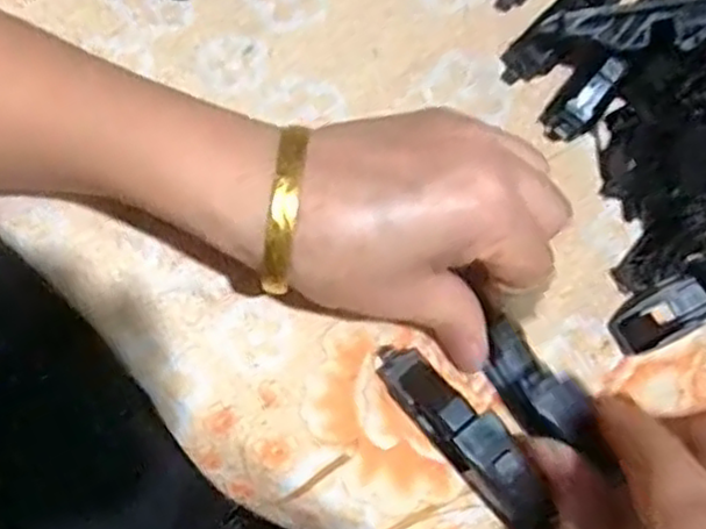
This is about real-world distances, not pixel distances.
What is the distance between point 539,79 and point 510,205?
120mm

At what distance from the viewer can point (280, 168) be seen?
0.795 ft

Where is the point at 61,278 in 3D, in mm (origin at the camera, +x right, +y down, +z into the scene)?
(-113, 6, 290)

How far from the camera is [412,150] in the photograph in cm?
24.8

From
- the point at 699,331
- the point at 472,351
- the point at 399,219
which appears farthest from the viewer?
the point at 699,331

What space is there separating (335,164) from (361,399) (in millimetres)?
96

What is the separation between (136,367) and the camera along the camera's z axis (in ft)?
0.945

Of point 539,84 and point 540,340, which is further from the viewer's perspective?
point 539,84

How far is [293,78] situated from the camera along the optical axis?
0.328 meters

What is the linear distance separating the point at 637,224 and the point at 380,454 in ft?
0.457

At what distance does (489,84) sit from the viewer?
0.343 m

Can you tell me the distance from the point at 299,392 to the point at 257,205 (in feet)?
0.274

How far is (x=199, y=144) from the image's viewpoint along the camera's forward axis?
244mm

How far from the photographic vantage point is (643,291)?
0.324m

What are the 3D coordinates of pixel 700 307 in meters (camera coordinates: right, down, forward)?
(0.131, 0.017, 0.325)

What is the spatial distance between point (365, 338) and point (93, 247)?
11.0 cm

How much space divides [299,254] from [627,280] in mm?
148

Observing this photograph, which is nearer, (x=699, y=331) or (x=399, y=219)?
(x=399, y=219)

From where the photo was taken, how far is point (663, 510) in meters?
0.230

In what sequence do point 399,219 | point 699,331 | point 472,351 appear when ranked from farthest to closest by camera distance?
point 699,331
point 472,351
point 399,219

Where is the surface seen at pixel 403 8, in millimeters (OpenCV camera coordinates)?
(19, -110, 349)

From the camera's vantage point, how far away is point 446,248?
0.247 m

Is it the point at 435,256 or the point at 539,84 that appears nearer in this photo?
the point at 435,256
